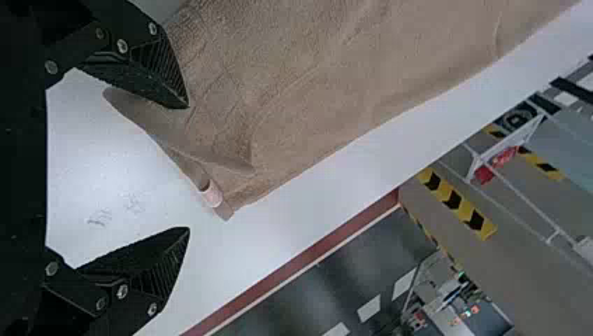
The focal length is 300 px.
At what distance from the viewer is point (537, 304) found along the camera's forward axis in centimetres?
183.9

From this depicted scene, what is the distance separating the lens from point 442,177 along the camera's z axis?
2172 millimetres

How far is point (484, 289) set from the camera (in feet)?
7.677

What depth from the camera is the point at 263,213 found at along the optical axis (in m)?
0.400

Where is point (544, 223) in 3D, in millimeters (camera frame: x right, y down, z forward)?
(1516, 352, 1871)

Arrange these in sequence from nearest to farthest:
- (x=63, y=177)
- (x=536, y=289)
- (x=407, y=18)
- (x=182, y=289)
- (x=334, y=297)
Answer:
(x=63, y=177) < (x=407, y=18) < (x=182, y=289) < (x=536, y=289) < (x=334, y=297)

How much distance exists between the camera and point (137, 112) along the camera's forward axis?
0.203m

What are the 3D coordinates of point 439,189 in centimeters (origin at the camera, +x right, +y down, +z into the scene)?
(99.1, 16.4, 216.1)

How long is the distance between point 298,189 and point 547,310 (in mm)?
2168

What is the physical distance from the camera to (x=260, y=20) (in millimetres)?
228

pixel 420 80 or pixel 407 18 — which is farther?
pixel 420 80

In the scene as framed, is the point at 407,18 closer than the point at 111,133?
No

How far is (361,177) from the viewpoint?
47.5 centimetres

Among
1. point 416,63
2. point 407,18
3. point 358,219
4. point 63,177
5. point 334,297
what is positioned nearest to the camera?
point 63,177

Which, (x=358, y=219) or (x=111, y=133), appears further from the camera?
(x=358, y=219)

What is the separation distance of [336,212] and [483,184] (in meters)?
1.791

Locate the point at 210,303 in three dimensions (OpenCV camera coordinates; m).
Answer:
(-0.146, 0.220, 0.487)

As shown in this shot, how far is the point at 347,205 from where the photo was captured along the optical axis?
0.510 meters

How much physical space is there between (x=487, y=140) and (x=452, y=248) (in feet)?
2.941

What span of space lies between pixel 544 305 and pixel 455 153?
108.0cm

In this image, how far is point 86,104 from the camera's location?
20.3 centimetres

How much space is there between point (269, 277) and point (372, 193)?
92.00 inches

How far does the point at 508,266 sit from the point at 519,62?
73.22 inches
